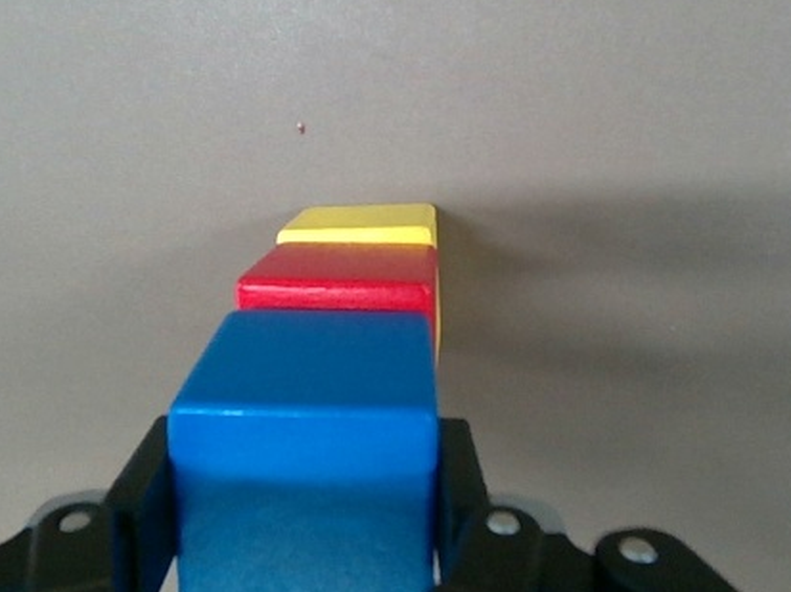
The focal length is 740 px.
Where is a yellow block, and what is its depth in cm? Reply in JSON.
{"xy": [355, 223], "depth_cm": 24.1}
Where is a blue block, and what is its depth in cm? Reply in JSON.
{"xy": [305, 468], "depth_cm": 12.8}
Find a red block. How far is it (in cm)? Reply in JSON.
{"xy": [336, 286], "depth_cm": 17.4}
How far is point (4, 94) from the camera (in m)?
0.29
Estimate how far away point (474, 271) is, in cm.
27.5
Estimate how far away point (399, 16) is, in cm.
26.6
